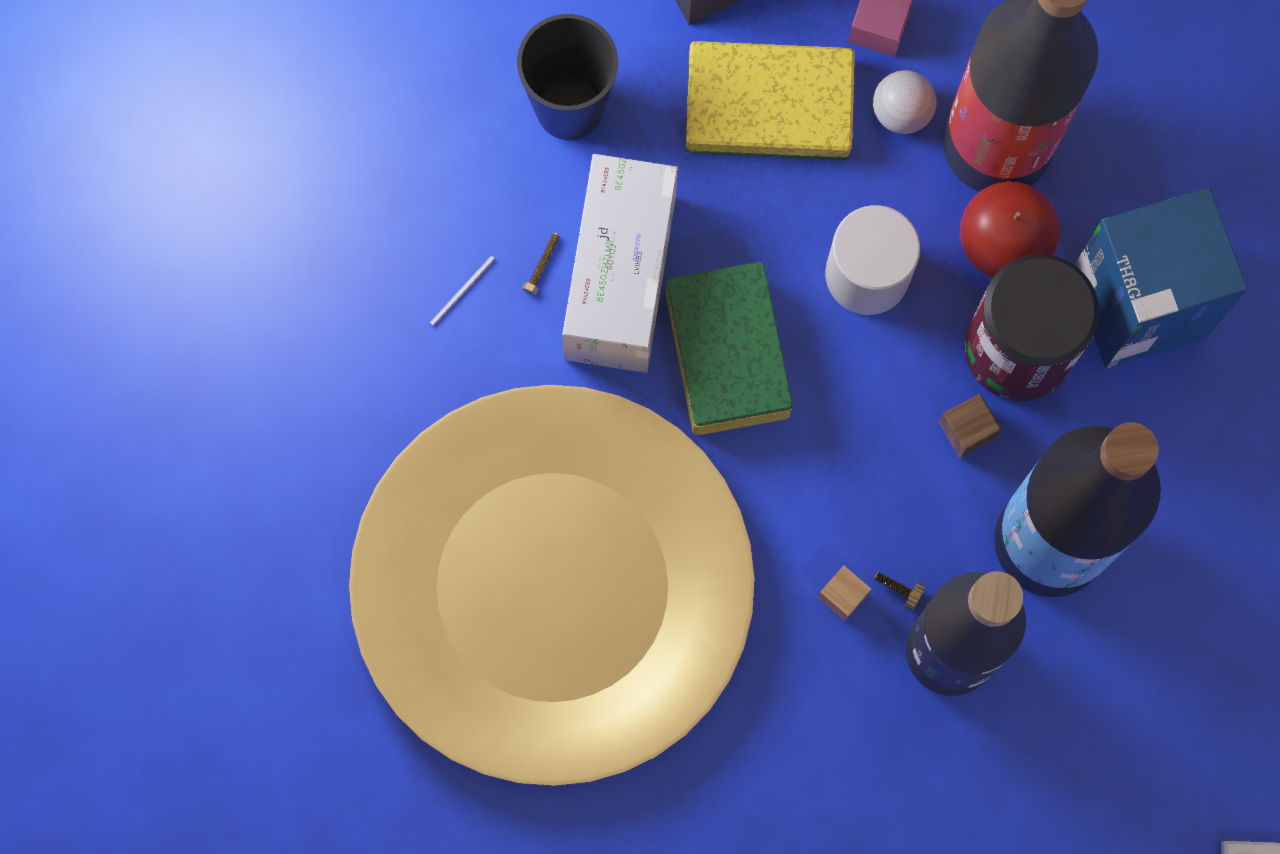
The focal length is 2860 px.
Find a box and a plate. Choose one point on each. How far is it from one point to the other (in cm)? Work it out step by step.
Box: pixel (1161, 276), depth: about 180.9 cm
Plate: pixel (551, 585), depth: about 188.8 cm
Offset in the image plane: about 43.7 cm
Depth offset = 188.8 - 180.9 = 7.9 cm
Total distance = sqrt(offset in the image plane^2 + depth offset^2) = sqrt(43.7^2 + 7.9^2) = 44.4 cm
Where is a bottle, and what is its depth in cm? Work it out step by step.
Position in the image: (1079, 508)
Edge pixels: (1038, 461), (1125, 548)
Span in the image = sqrt((1125 - 1038)^2 + (548 - 461)^2) = 123 px
True span: about 7.3 cm
Distance from the camera = focal length * true span / span in the image = 2860 * 7.3 / 123 = 169.7 cm
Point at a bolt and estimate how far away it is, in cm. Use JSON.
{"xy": [902, 589], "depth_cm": 188.1}
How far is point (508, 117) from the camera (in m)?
1.960
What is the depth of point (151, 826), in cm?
185.6
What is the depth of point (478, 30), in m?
1.973
